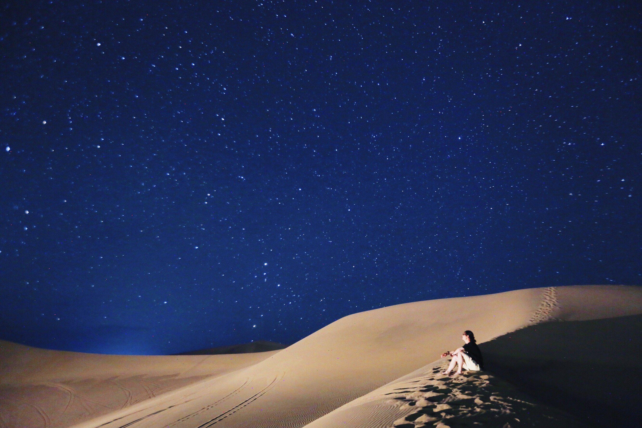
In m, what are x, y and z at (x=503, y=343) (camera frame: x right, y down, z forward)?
(4.07, 2.90, 7.27)

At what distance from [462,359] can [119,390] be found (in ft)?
49.9

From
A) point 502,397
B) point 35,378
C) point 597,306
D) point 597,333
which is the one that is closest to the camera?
point 502,397

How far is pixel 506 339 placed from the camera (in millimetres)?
7609

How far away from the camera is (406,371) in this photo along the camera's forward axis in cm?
841

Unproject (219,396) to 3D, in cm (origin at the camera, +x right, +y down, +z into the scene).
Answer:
(-273, 492, 878)

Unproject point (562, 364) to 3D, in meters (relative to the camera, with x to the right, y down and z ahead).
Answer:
(4.45, 2.77, 5.99)

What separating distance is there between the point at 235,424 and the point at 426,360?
5.43 meters

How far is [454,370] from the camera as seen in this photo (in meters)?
5.64

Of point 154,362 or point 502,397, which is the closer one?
point 502,397

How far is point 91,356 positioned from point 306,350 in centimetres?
1715

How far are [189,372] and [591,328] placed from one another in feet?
57.3

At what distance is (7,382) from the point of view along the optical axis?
16.5m

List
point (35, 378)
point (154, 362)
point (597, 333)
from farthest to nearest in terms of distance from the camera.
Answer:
1. point (154, 362)
2. point (35, 378)
3. point (597, 333)

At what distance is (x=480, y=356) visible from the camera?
5.51m

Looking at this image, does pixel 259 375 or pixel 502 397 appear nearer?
pixel 502 397

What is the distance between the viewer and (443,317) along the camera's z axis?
13156 mm

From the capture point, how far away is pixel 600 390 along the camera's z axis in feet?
16.3

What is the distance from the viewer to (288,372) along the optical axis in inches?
428

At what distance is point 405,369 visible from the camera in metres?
8.56

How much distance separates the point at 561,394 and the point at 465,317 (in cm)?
783

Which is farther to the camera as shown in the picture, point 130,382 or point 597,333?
point 130,382

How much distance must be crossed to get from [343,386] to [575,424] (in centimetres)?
536
